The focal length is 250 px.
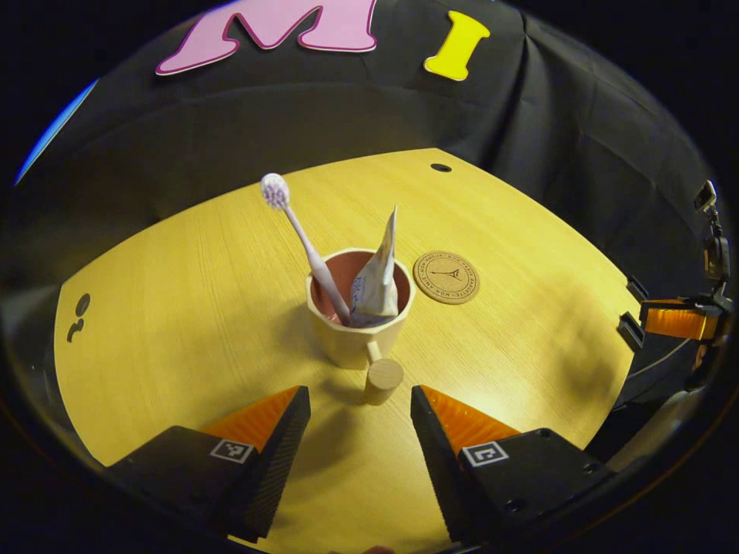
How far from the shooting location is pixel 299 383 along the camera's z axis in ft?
0.668

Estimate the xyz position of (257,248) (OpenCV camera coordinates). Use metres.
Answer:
(-0.154, -0.045, 0.313)

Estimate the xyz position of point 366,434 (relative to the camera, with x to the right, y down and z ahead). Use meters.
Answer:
(-0.002, 0.158, 0.177)

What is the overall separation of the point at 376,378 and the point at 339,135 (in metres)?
0.503

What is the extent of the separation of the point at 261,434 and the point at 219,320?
0.661 feet

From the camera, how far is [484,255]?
34.7 centimetres

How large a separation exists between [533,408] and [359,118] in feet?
2.009

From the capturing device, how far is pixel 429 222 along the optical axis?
386 millimetres

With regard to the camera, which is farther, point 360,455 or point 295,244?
point 295,244

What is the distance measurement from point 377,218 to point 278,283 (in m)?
0.195

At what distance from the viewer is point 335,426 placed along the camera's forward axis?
18.0 centimetres

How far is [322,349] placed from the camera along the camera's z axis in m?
0.231

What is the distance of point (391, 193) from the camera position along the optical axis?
1.426 ft

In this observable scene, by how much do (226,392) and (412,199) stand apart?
1.430ft

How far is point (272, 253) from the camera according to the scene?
12.21 inches

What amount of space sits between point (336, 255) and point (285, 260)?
14.7 cm

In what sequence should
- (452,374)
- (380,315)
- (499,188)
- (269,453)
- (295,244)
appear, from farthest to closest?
(499,188) → (295,244) → (452,374) → (380,315) → (269,453)

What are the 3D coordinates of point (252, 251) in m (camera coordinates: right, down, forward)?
(-0.160, -0.041, 0.309)

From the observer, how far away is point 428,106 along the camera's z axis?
456 millimetres

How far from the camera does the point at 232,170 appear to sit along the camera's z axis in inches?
14.27

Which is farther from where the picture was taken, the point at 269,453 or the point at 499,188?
the point at 499,188

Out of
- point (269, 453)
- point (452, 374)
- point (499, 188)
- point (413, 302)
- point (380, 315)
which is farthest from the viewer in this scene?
point (499, 188)
